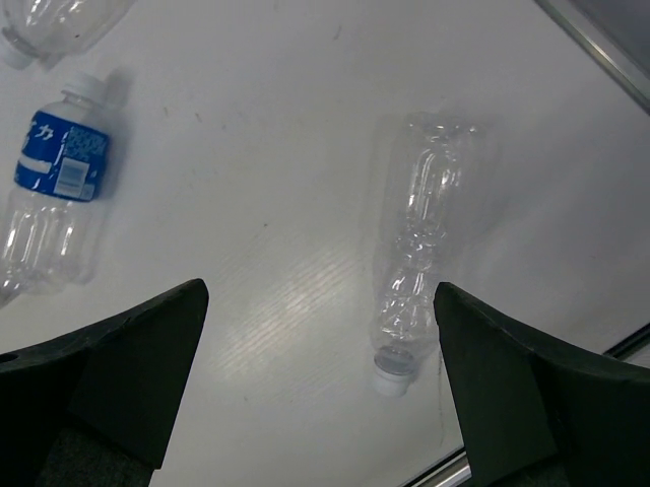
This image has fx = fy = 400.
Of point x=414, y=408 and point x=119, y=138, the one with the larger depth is point x=119, y=138.
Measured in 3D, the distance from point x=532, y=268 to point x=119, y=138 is 39 centimetres.
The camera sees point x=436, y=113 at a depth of 31 centimetres.
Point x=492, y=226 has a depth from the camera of 31 centimetres.
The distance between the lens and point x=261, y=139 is 35 centimetres.
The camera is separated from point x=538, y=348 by 8 centimetres.
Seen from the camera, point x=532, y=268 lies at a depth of 30 centimetres.
